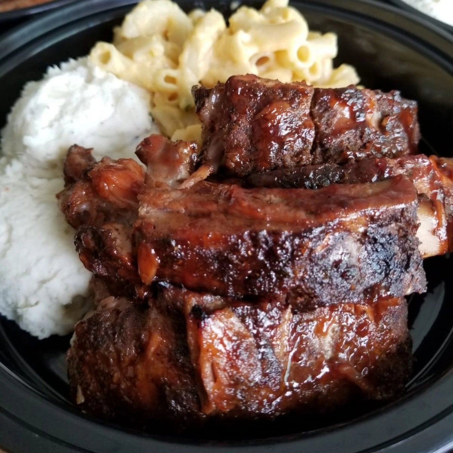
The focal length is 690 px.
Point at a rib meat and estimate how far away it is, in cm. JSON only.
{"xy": [233, 358], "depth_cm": 22.4}
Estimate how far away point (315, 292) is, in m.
0.224
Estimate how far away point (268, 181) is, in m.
0.255
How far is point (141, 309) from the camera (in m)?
0.241
